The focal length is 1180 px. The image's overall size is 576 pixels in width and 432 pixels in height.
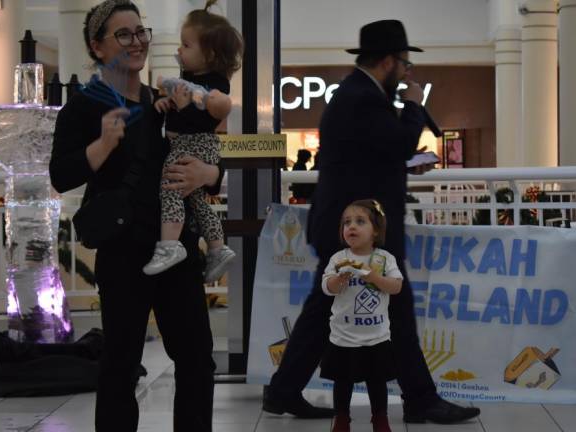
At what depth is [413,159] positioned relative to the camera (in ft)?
15.9

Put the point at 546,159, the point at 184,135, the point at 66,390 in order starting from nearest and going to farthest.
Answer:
the point at 184,135 → the point at 66,390 → the point at 546,159

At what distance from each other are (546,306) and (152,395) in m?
1.94

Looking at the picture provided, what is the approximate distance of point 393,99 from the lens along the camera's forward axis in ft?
15.2

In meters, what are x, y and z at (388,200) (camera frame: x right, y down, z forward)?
(0.39, -0.06, 4.56)

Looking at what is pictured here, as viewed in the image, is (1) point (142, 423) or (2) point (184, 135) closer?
(2) point (184, 135)

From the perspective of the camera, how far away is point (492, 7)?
74.8ft

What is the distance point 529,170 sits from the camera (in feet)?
24.0

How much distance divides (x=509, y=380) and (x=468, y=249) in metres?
0.62

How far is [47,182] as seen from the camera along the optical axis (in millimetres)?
6120

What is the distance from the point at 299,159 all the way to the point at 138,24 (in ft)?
34.6

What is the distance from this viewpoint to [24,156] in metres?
6.01

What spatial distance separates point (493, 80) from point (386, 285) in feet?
72.4

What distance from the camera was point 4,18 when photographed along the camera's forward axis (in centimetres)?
1317

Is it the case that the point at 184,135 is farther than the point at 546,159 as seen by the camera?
No

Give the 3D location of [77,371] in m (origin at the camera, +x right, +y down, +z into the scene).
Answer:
(-1.04, 0.77, 5.86)

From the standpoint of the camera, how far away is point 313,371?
484 centimetres

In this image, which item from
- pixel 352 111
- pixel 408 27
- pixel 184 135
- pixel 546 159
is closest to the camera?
pixel 184 135

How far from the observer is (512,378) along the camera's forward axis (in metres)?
5.30

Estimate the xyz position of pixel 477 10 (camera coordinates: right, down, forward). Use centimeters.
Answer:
(379, -411, 2357)

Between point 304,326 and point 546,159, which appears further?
point 546,159

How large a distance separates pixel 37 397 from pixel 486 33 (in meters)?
19.4

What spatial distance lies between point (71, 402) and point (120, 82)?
2530 millimetres
